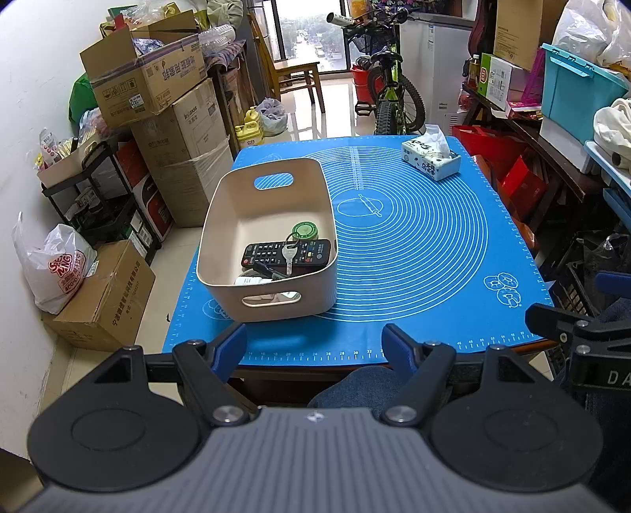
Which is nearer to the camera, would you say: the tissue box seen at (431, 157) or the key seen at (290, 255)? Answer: the key
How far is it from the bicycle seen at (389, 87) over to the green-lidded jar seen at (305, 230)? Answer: approx 945 millimetres
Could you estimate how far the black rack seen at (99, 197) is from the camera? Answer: That's 885 millimetres.
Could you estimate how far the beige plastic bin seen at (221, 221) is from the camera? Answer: 522 millimetres.
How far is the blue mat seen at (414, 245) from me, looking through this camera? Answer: It's 533 millimetres away.
